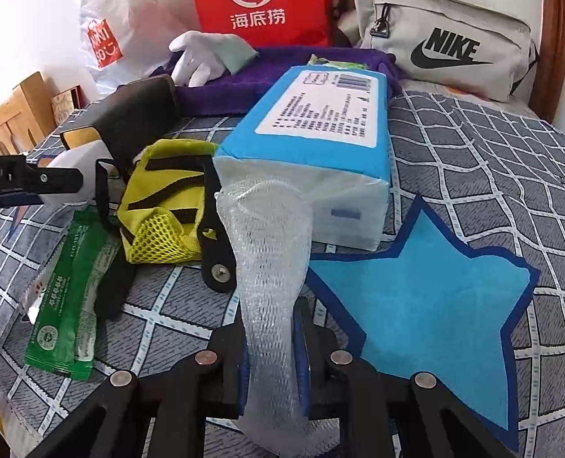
Say the depth of the spot at (345,72). In meters, please. Return JSON.
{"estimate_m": 0.198}
Give me the direct distance from the spot at (326,280) to the spot at (190,297). In meters, please. Return JSON.
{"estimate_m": 0.073}
What is the distance between the spot at (165,164) and the spot at (410,131), measured point to point? In meters, please. Return JSON.
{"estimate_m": 0.224}
